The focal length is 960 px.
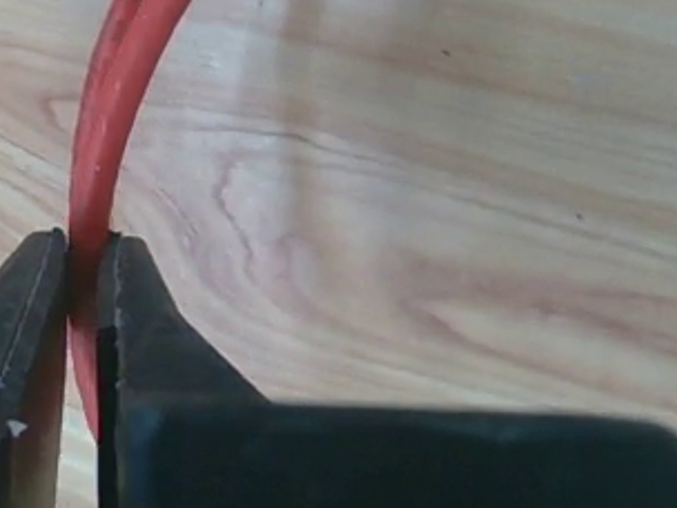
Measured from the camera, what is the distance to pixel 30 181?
0.660 feet

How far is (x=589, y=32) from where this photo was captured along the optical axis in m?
0.159

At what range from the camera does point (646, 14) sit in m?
0.156

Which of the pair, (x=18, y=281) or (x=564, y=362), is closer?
(x=18, y=281)

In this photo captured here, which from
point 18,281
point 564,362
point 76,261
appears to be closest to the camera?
point 18,281

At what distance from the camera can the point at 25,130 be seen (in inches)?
7.69

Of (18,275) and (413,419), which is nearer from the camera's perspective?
(413,419)

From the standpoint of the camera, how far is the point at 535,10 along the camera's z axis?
0.160m

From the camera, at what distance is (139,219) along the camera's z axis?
0.648 feet

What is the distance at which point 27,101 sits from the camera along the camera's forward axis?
0.192 metres

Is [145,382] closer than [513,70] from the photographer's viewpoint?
Yes

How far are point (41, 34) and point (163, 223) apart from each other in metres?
0.047

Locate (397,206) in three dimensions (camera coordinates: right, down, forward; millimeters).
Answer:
(10, -9, 181)

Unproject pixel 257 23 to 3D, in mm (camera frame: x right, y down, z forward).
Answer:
(-15, -42, 172)

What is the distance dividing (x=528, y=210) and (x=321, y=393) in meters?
0.058

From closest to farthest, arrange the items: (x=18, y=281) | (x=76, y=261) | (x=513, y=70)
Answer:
(x=18, y=281)
(x=76, y=261)
(x=513, y=70)

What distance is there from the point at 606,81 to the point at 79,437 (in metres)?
0.144

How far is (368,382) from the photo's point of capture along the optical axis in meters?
0.200

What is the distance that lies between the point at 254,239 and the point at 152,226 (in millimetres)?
22

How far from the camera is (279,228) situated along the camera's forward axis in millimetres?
190

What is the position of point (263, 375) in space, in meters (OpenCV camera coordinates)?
(-0.016, 0.025, 0.207)

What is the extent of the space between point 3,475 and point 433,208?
0.362ft
